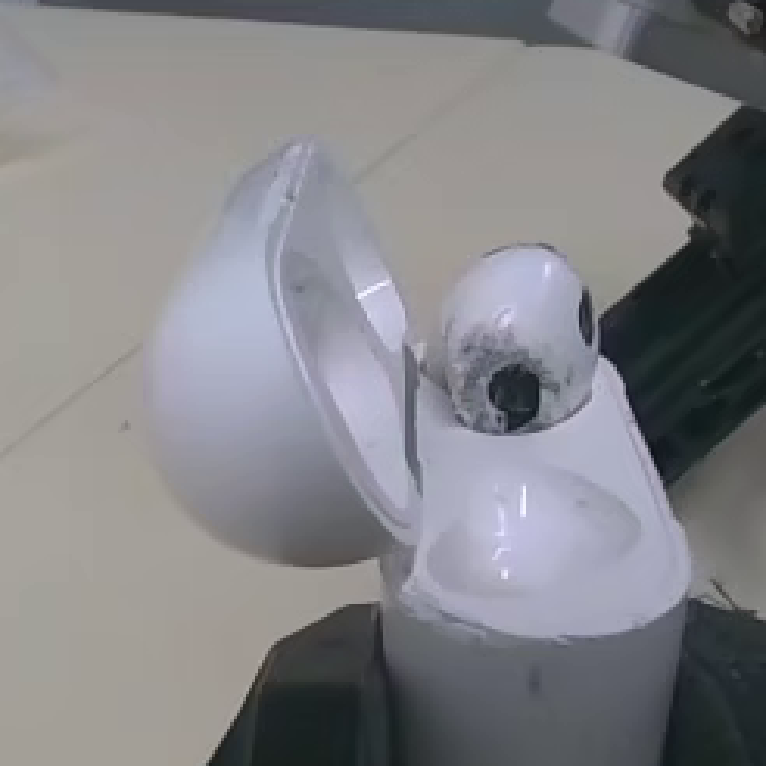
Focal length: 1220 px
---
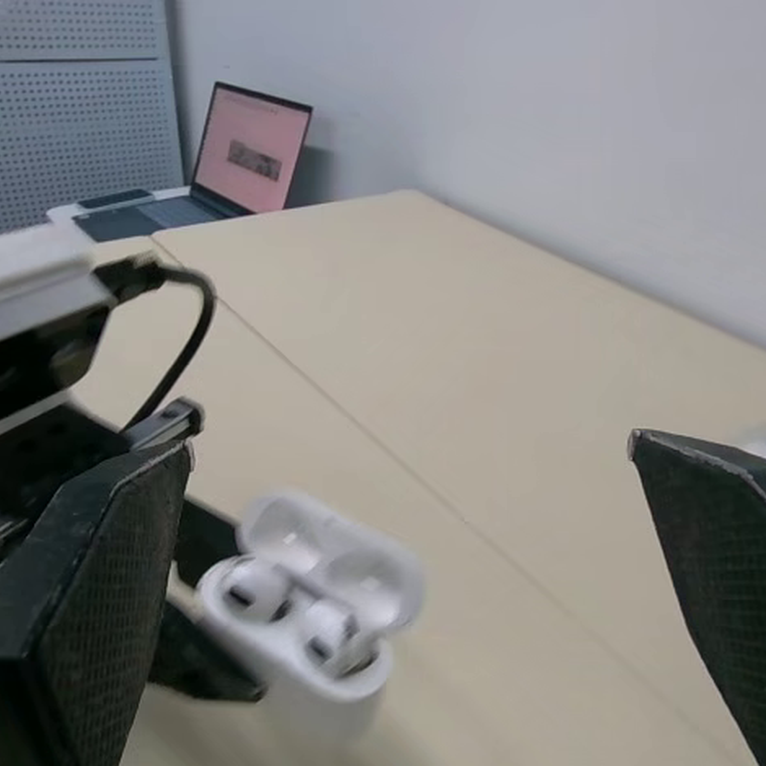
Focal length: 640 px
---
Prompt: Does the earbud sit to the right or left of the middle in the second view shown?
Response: left

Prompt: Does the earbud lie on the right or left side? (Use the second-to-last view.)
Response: right

